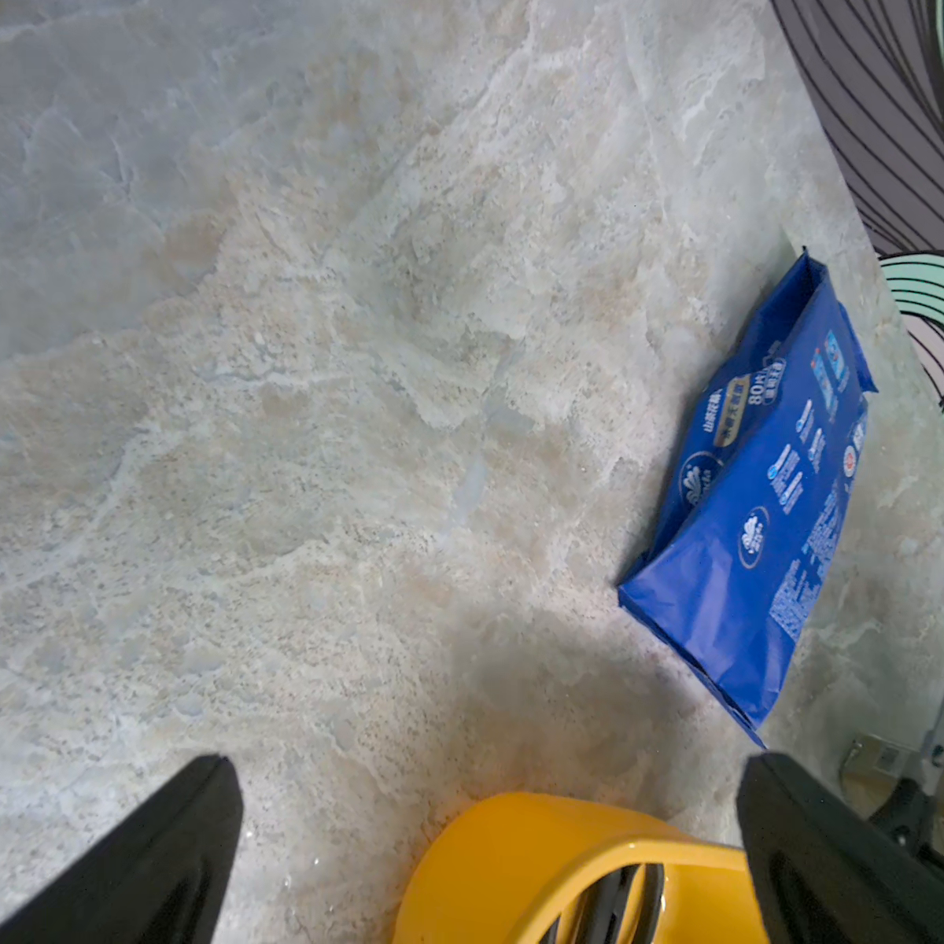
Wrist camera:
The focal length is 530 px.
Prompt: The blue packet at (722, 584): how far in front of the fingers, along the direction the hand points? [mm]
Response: Around 132 mm to go.

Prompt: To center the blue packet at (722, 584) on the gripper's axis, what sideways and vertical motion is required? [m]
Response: You'd move 0.11 m to the right and 0.06 m down.

